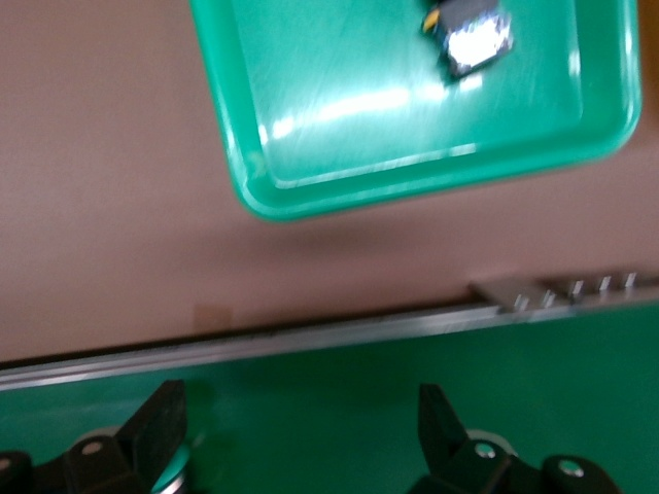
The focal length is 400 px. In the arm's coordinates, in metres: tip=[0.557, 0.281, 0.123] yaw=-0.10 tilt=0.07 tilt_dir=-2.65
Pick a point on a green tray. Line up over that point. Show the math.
Green tray: at (342, 113)
Spot straight below the gripper: (318, 334)
Gap right in the image ≈ 0.014 m
Gap up in the image ≈ 0.133 m
Image right, in the arm's axes = (cos(yaw), sin(yaw)) = (cos(-0.10), sin(-0.10)) = (0.995, -0.100)
Image up, in the arm's axes = (-sin(yaw), cos(yaw)) = (0.100, 0.995)
Move = gap right · image right + gap up · image up = 0.014 · (0.995, -0.100) + 0.133 · (0.100, 0.995) = (0.027, 0.131) m
Goal = tip + move = (0.557, 0.281) + (0.027, 0.131) = (0.584, 0.412) m
Distance to move = √(0.027² + 0.131²) = 0.134 m
Lined up to begin with (within 0.02 m)? 0.134 ≥ 0.02, so no
